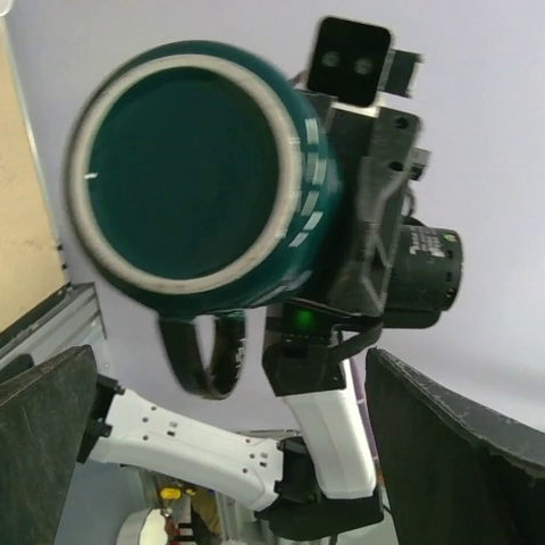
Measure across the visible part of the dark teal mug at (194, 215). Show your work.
Physical size ~ 7.4 cm
Endpoints: (107, 280), (320, 123)
Apparent size = sqrt((320 - 107)**2 + (280 - 123)**2) = 265 px
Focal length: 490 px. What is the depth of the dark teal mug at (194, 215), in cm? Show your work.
Distance = focal length * physical size / apparent size = 490 * 7.4 / 265 = 13.7 cm
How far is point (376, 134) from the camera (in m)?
0.23
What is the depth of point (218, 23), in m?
0.63
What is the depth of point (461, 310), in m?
0.70
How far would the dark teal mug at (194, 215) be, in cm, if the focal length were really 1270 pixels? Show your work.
Distance = focal length * physical size / apparent size = 1270 * 7.4 / 265 = 35.5 cm
